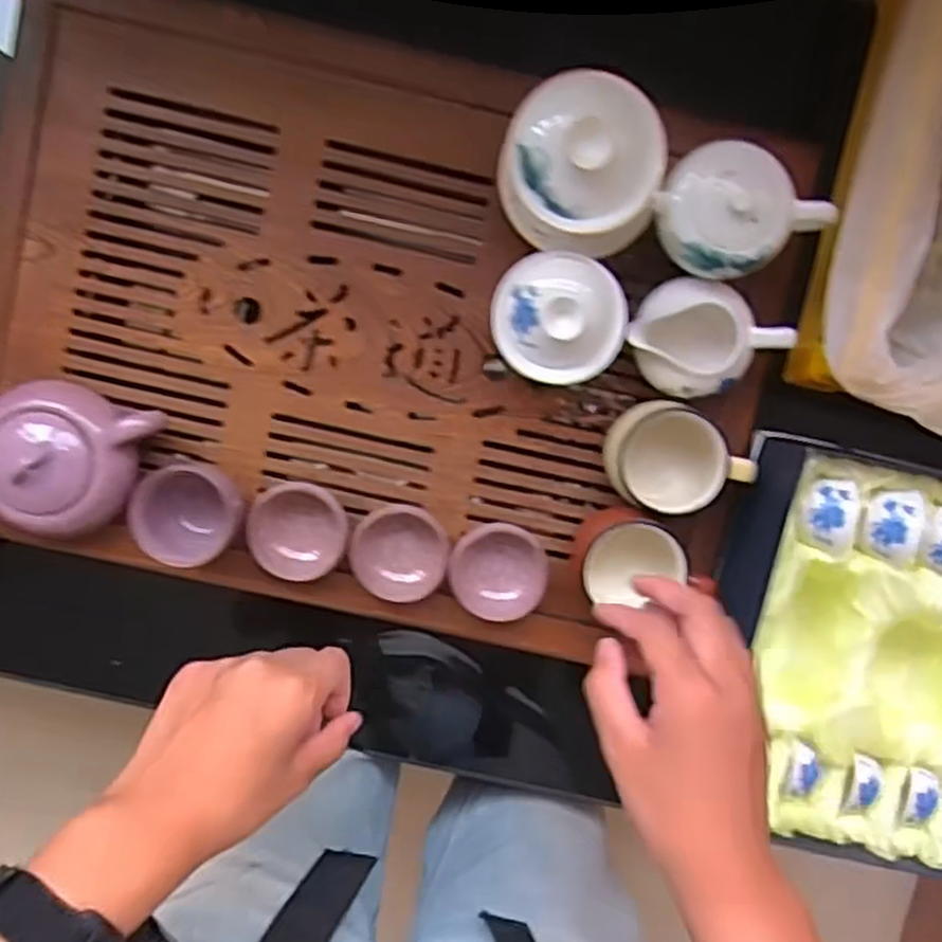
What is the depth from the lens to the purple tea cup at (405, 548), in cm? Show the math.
Edge pixels: (348, 554), (448, 554)
Physical span across the view ≈ 6.9 cm
Apparent span = 448 - 348 = 100 px
Focal length ≈ 810 px
Depth = focal length * physical span / apparent span = 810 * 6.9 / 100 = 55.9 cm
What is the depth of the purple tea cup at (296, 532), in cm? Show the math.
Edge pixels: (245, 532), (348, 532)
Physical span across the view ≈ 7.1 cm
Apparent span = 348 - 245 = 103 px
Depth = focal length * physical span / apparent span = 810 * 7.1 / 103 = 55.8 cm
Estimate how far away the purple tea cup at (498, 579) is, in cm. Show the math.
Edge pixels: (447, 572), (548, 572)
Physical span across the view ≈ 7.0 cm
Apparent span = 548 - 447 = 101 px
Depth = focal length * physical span / apparent span = 810 * 7.0 / 101 = 56.1 cm
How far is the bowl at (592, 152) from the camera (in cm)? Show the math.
Edge pixels: (589, 69), (590, 258)
Physical span across the view ≈ 11.8 cm
Apparent span = sqrt((590 - 589)^2 + (258 - 69)^2) = 189 px
Depth = focal length * physical span / apparent span = 810 * 11.8 / 189 = 50.6 cm
